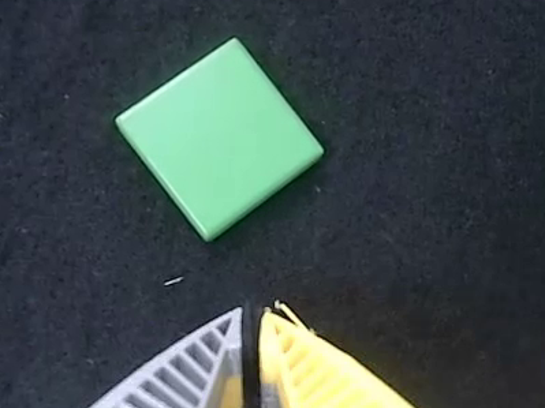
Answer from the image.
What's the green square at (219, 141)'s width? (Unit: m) About 0.035 metres
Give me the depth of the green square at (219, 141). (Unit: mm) About 144 millimetres
